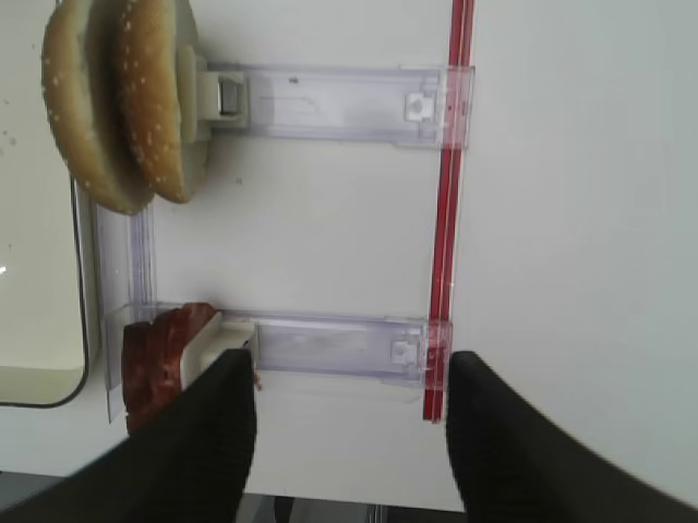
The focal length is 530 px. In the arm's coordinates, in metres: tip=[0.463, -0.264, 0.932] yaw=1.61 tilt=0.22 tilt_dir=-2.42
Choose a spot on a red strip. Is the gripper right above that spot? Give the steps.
Red strip: pixel (461, 26)
Where the gripper would land: (392, 242)
Gap right in the picture ~ 0.030 m
Gap up in the picture ~ 0.107 m
Picture right, in the arm's axes = (cos(yaw), sin(yaw)) = (cos(1.61), sin(1.61)) = (-0.039, 0.999)
Picture up, in the arm's axes = (-sin(yaw), cos(yaw)) = (-0.999, -0.039)
Move = gap right * picture right + gap up * picture up = 0.030 * (-0.039, 0.999) + 0.107 * (-0.999, -0.039) = (-0.108, 0.026) m
Target = tip + move = (0.463, -0.264) + (-0.108, 0.026) = (0.355, -0.238) m
Length of the move = sqrt((-0.108)**2 + 0.026**2) = 0.111 m
Lined up (within 0.02 m)? 0.111 >= 0.02, so no
